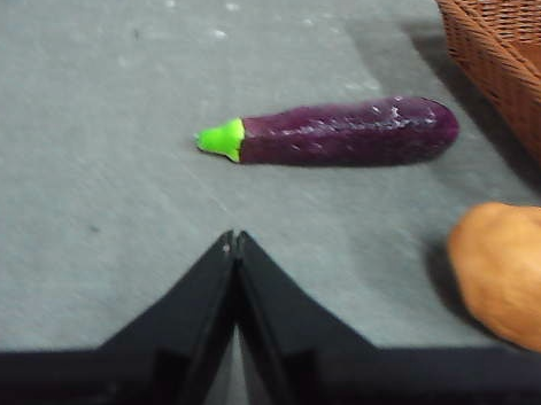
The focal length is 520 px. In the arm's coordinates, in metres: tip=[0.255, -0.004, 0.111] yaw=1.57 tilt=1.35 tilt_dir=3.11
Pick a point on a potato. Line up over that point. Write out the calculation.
Potato: pixel (527, 274)
Spot straight below the gripper: below the picture
Offset right in the picture ≈ 0.129 m
Offset up in the picture ≈ 0.057 m
Picture right, in the arm's axes = (cos(yaw), sin(yaw)) = (cos(1.57), sin(1.57)) = (0.001, 1.000)
Picture up, in the arm's axes = (-sin(yaw), cos(yaw)) = (-1.000, 0.001)
Move = offset right × picture right + offset up × picture up = 0.129 × (0.001, 1.000) + 0.057 × (-1.000, 0.001) = (-0.057, 0.129) m
New position = tip + move = (0.255, -0.004) + (-0.057, 0.129) = (0.198, 0.125) m
Length of the move = √((-0.057)² + 0.129²) = 0.141 m
Lined up before moving (within 0.02 m)? 0.141 ≥ 0.02, so no
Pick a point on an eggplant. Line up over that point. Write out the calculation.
Eggplant: pixel (348, 132)
Spot straight below the gripper: below the picture
Offset right in the picture ≈ 0.079 m
Offset up in the picture ≈ 0.178 m
Picture right, in the arm's axes = (cos(yaw), sin(yaw)) = (cos(1.57), sin(1.57)) = (0.001, 1.000)
Picture up, in the arm's axes = (-sin(yaw), cos(yaw)) = (-1.000, 0.001)
Move = offset right × picture right + offset up × picture up = 0.079 × (0.001, 1.000) + 0.178 × (-1.000, 0.001) = (-0.178, 0.079) m
New position = tip + move = (0.255, -0.004) + (-0.178, 0.079) = (0.077, 0.075) m
Length of the move = √((-0.178)² + 0.079²) = 0.195 m
Lined up before moving (within 0.02 m)? 0.195 ≥ 0.02, so no
